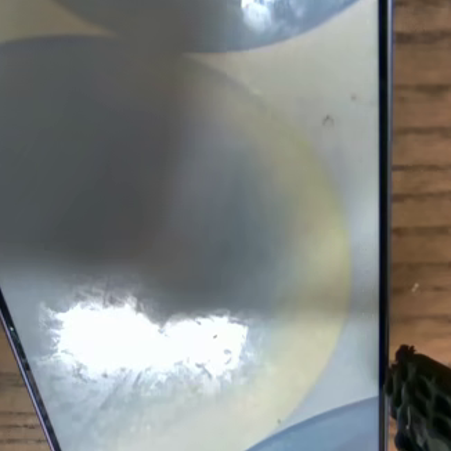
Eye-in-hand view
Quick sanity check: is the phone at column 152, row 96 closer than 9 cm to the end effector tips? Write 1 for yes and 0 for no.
1
